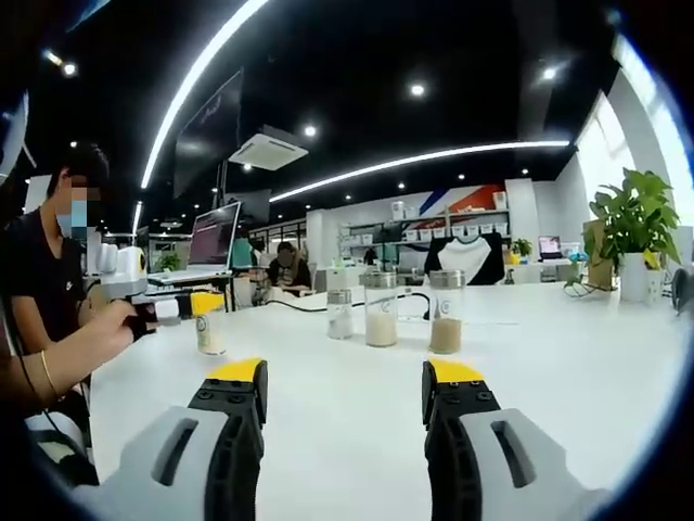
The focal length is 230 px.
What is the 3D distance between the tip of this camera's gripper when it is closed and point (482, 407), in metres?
0.08

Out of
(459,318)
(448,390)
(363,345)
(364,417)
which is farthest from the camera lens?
(363,345)

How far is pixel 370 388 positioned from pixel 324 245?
554.0 centimetres

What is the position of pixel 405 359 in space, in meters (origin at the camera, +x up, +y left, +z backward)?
(-0.142, -0.086, -0.298)

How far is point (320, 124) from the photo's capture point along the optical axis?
2.97 m

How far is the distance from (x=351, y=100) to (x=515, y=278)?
2.96m

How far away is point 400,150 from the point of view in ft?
12.56

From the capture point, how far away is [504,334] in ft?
1.04

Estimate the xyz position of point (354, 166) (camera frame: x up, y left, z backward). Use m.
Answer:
(1.931, -0.191, -4.446)

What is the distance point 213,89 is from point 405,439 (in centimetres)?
310.0

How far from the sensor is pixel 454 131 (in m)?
3.05

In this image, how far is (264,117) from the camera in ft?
8.56

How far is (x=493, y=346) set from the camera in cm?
28.4

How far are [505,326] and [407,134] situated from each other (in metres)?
3.73

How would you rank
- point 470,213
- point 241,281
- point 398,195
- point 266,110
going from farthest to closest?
point 398,195, point 470,213, point 266,110, point 241,281

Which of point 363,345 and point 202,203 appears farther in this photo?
point 202,203

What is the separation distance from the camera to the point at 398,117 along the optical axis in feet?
9.31

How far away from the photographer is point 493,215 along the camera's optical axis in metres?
4.04

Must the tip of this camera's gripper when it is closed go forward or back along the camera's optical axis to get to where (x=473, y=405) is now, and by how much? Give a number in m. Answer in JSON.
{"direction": "back", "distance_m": 0.067}

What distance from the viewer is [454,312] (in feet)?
0.97

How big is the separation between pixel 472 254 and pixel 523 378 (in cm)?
98.7

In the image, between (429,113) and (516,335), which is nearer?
(516,335)

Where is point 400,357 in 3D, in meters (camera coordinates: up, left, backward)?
(-0.141, -0.081, -0.306)

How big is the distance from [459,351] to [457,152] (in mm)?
3777

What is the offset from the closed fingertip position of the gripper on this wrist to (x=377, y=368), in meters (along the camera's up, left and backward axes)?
(-0.088, -0.033, -0.152)

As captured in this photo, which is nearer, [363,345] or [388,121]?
[363,345]

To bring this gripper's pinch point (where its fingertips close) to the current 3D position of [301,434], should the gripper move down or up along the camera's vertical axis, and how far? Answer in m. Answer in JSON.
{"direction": "down", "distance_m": 0.092}
